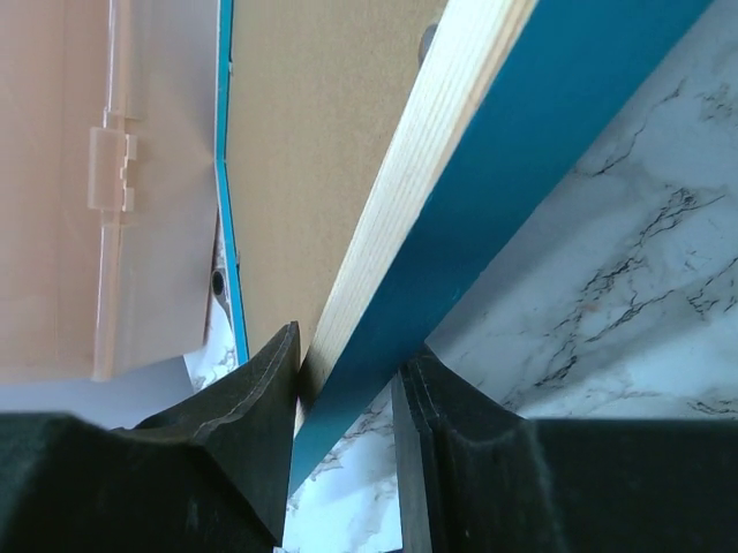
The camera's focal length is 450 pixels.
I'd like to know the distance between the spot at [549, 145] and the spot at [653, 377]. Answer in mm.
It comes to 194 mm.
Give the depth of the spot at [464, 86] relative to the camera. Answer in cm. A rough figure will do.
The spot at [464, 86] sits about 7 cm away.
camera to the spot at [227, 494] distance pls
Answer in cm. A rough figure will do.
The spot at [227, 494] sits about 7 cm away.
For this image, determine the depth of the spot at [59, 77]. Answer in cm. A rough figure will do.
35 cm or so.
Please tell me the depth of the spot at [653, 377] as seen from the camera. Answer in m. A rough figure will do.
Around 0.22 m.
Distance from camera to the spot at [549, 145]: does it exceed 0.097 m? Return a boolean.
false
